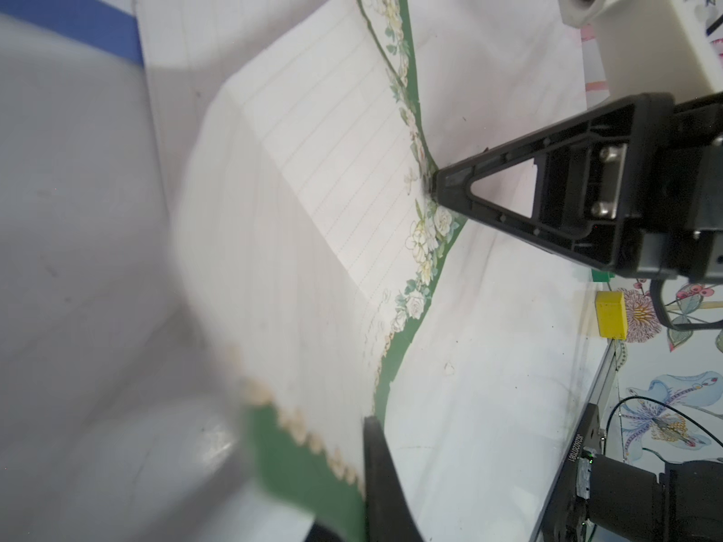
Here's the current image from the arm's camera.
the sheet at pixel 311,197 to point 378,118 straight line = 5.2 centimetres
point 227,508 to point 700,366 straight line = 69.6 centimetres
point 539,453 to point 298,154 straight line = 31.0 centimetres
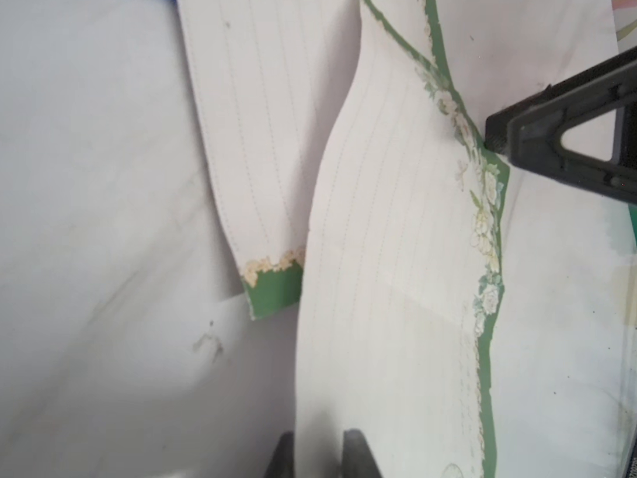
the paper at pixel 395,267 to point 300,148 straight line = 4.7 centimetres
point 275,391 to point 541,432 straight line = 18.2 centimetres
point 452,203 to point 493,55 straight line = 9.7 centimetres
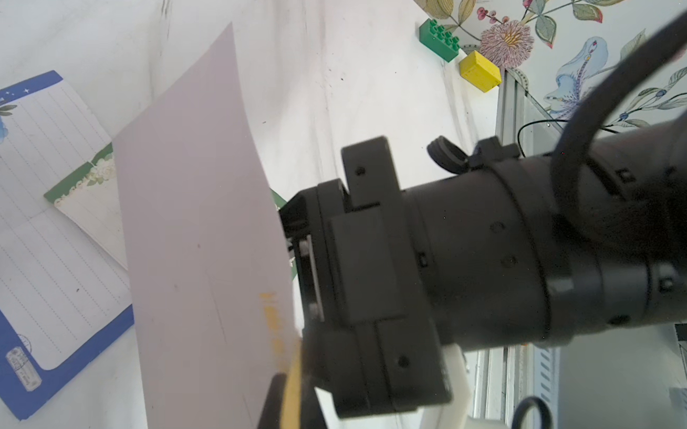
point 668,11 to point 42,274 straight line = 82.6 centimetres
point 493,81 to point 119,377 straight line = 61.6 centimetres
point 113,247 to point 605,413 straight line = 60.7 centimetres
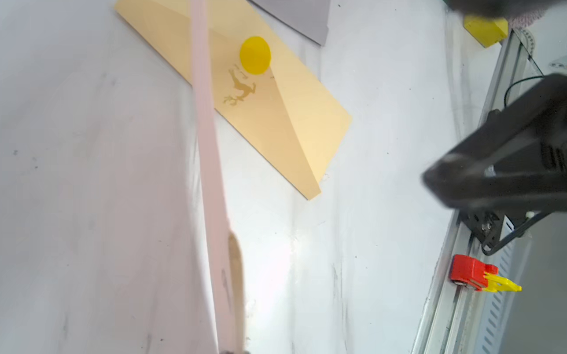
point 36,99 to point 431,266 straight line = 40.4 centimetres
point 318,18 to point 19,84 straight line = 29.2 centimetres
point 172,205 to point 403,104 straight line = 31.1 centimetres
